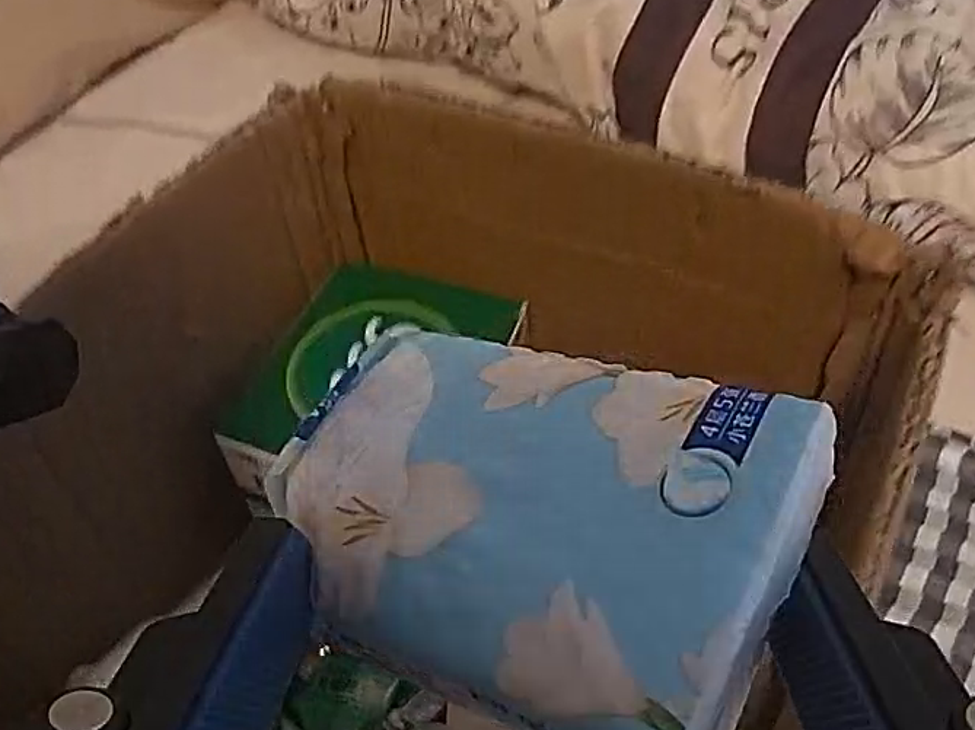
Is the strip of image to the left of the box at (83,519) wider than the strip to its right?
no
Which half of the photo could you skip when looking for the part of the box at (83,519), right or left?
right
